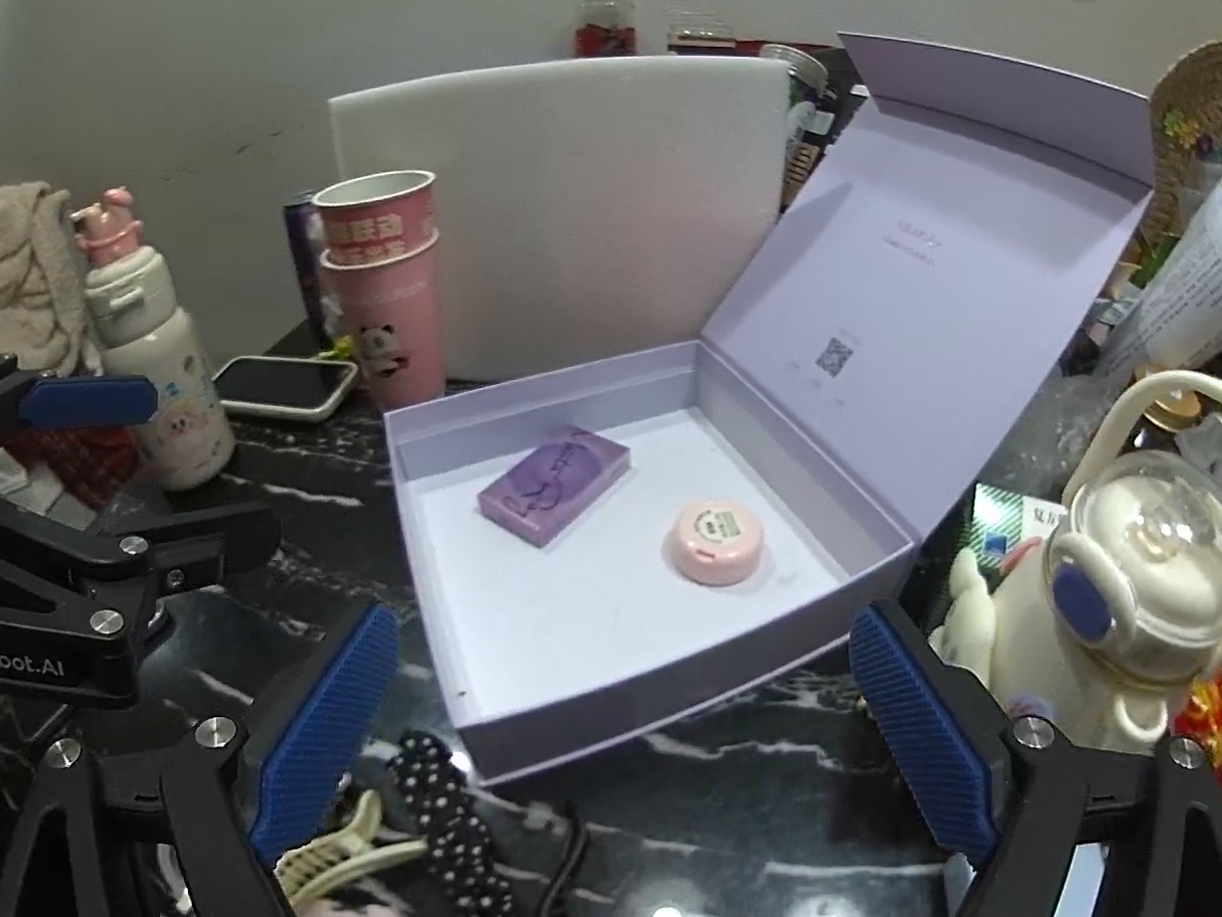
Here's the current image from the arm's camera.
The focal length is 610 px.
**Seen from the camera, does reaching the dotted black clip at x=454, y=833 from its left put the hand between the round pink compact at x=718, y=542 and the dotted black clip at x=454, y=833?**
no

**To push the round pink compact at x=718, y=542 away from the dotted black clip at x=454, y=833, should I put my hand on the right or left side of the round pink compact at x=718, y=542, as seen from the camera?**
left

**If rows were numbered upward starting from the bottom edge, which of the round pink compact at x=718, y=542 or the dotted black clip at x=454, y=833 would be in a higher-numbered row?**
the round pink compact

